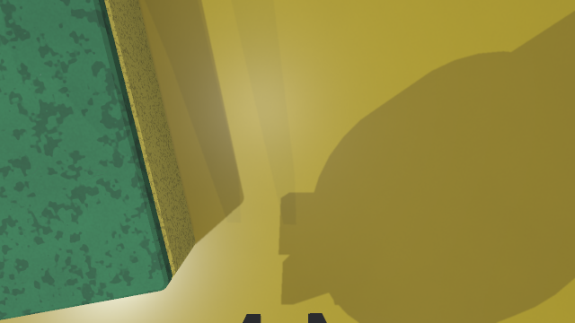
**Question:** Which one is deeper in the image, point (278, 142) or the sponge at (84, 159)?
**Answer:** point (278, 142)

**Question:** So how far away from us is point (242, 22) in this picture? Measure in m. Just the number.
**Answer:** 0.143

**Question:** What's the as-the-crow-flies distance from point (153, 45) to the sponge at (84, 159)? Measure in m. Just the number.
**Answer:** 0.052

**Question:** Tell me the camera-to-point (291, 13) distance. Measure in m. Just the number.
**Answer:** 0.143

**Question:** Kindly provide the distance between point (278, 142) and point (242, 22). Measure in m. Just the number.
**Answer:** 0.044

